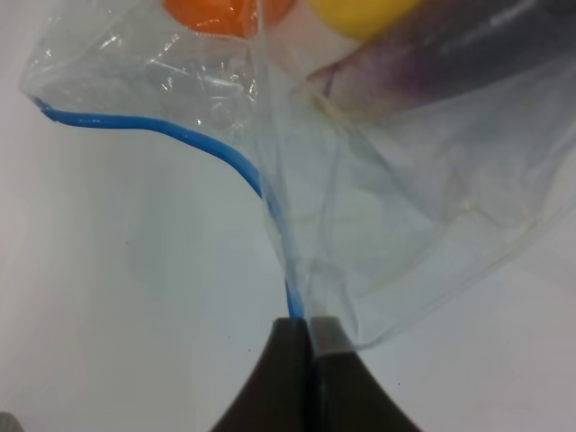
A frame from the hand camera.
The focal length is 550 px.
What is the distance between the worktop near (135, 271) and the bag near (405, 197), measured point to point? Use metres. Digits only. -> 0.155
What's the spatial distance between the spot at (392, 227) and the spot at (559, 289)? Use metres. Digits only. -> 0.057
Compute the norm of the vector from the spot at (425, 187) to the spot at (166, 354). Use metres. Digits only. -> 0.150
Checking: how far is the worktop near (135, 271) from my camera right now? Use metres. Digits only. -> 0.287
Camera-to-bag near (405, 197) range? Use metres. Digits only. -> 0.198
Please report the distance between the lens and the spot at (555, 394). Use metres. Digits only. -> 0.161
